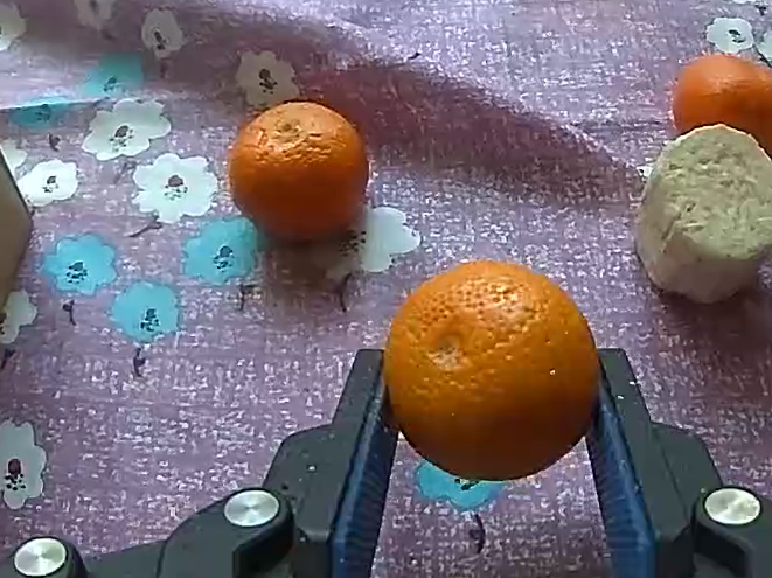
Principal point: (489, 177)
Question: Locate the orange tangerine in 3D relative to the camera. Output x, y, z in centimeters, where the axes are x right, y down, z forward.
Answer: (0.0, 2.7, 10.3)

